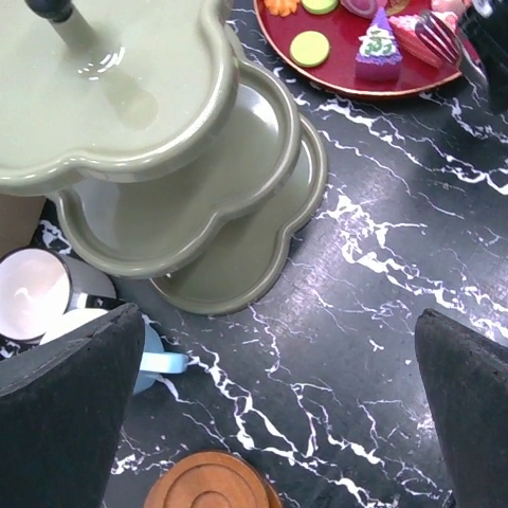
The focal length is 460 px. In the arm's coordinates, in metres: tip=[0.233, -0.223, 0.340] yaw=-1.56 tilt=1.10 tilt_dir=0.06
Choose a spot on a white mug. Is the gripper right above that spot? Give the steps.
White mug: at (41, 285)
Going straight down, the gripper lands at: (311, 344)
Error right in the image ≈ -0.239 m
Error up in the image ≈ 0.050 m
Image right, in the arm's axes = (cos(yaw), sin(yaw)) = (cos(-1.56), sin(-1.56)) = (0.011, -1.000)
Image up, in the arm's axes = (-sin(yaw), cos(yaw)) = (1.000, 0.011)
Move = error right × image right + error up × image up = -0.239 × (0.011, -1.000) + 0.050 × (1.000, 0.011) = (0.047, 0.240) m
Goal = tip + move = (0.233, -0.223) + (0.047, 0.240) = (0.280, 0.017) m
Distance to move = √(0.047² + 0.240²) = 0.245 m
Lined up (within 0.02 m)? 0.245 ≥ 0.02, so no
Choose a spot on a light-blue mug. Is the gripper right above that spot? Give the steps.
Light-blue mug: at (160, 362)
Going straight down, the gripper lands at: (311, 344)
Error right in the image ≈ -0.122 m
Error up in the image ≈ -0.018 m
Image right, in the arm's axes = (cos(yaw), sin(yaw)) = (cos(-1.56), sin(-1.56)) = (0.011, -1.000)
Image up, in the arm's axes = (-sin(yaw), cos(yaw)) = (1.000, 0.011)
Move = error right × image right + error up × image up = -0.122 × (0.011, -1.000) + (-0.018) × (1.000, 0.011) = (-0.019, 0.122) m
Goal = tip + move = (0.233, -0.223) + (-0.019, 0.122) = (0.214, -0.101) m
Distance to move = √((-0.019)² + 0.122²) = 0.123 m
Lined up (within 0.02 m)? 0.123 ≥ 0.02, so no
